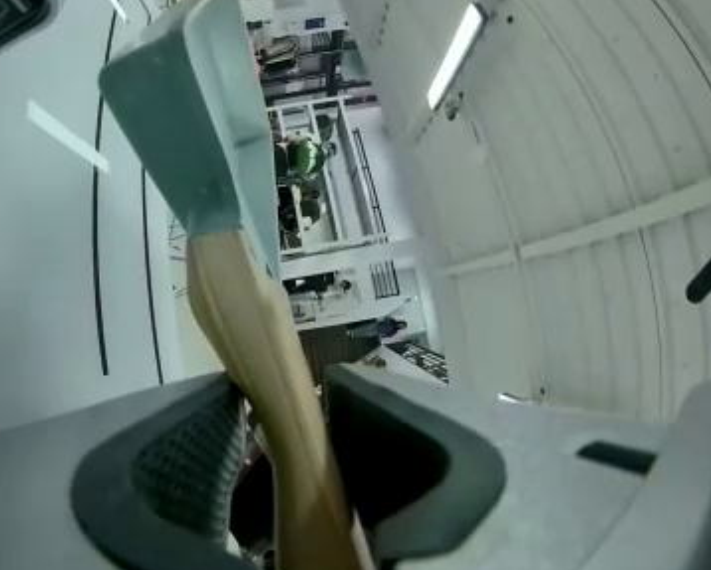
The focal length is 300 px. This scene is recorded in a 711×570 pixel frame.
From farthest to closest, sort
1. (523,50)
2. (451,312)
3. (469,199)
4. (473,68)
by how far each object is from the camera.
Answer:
(451,312) → (469,199) → (473,68) → (523,50)

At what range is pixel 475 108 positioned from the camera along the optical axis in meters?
2.647

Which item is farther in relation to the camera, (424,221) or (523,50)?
(424,221)

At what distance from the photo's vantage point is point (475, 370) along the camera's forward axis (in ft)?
12.399

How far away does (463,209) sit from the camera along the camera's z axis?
3343 mm

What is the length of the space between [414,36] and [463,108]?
1.365m

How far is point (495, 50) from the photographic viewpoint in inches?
81.26

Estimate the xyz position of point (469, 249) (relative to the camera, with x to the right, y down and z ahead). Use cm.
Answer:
(130.8, -37.7, 344.3)

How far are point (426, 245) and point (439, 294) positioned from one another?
0.662 metres

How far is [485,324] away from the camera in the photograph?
3.396m

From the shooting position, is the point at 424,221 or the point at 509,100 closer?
the point at 509,100

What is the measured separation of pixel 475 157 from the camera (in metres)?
2.860

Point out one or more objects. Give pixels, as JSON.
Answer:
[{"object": "pan", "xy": [199, 122]}, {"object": "handle", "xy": [277, 398]}]

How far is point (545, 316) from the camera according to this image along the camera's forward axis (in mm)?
2503

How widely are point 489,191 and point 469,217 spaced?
1.600 feet

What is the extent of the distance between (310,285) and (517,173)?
3.464m

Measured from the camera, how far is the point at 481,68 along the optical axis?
2.315 meters

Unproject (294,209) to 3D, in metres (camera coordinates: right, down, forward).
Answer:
(-0.656, -0.831, 3.191)
